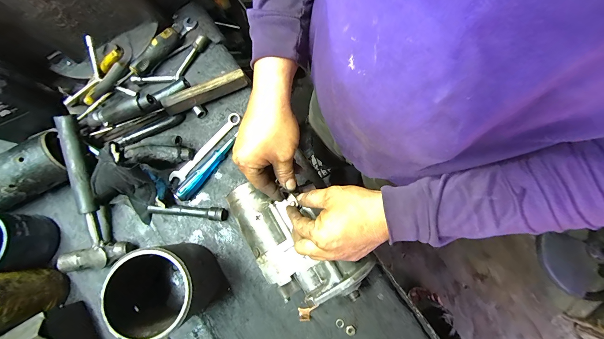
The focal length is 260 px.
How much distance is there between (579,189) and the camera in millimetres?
232

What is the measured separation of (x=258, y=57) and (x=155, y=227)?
1.140 ft

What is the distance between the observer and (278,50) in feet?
0.964

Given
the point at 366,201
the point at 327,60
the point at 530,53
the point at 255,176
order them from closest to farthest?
the point at 530,53
the point at 327,60
the point at 366,201
the point at 255,176

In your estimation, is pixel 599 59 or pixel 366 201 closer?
pixel 599 59

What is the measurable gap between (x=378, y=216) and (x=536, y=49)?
0.631 feet

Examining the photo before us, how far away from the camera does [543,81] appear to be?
145mm

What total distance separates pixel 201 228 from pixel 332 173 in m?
0.861

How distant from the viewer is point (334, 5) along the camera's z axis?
0.240m

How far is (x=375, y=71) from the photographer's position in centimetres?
23.5

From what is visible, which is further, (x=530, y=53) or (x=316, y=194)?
(x=316, y=194)

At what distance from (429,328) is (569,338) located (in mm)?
1261

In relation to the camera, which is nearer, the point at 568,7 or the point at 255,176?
the point at 568,7

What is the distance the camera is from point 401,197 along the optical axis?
0.288 meters

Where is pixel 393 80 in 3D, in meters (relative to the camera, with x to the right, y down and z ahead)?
(0.079, -0.077, 0.229)

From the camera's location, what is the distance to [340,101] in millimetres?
281

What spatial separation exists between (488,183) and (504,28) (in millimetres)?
162

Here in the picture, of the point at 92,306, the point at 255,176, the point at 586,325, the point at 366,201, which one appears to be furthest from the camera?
the point at 586,325

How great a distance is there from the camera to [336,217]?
0.981 ft

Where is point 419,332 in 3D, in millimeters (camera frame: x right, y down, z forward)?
(189, 264, 428)

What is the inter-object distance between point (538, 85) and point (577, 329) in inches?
62.22

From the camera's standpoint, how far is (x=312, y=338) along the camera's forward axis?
43.0cm

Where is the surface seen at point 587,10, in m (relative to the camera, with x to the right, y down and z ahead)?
(0.127, -0.071, 0.118)
